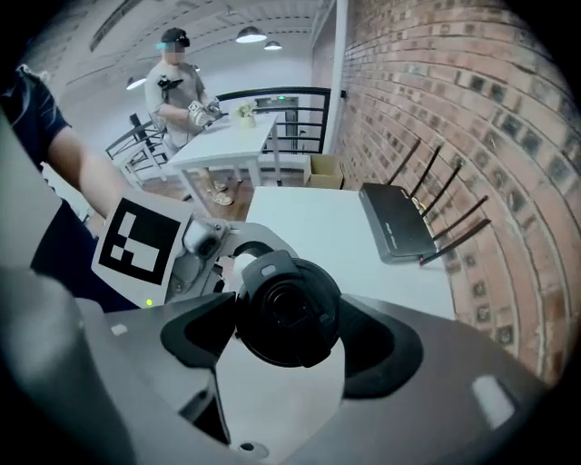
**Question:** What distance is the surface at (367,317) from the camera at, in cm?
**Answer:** about 6.7cm

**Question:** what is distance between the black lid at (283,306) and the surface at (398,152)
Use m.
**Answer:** about 0.758m

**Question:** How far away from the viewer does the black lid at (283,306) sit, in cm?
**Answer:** about 9.9cm

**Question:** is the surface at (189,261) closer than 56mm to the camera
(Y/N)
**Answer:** N

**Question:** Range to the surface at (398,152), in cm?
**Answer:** about 47.8cm

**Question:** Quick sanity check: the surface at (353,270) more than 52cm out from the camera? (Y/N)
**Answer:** N

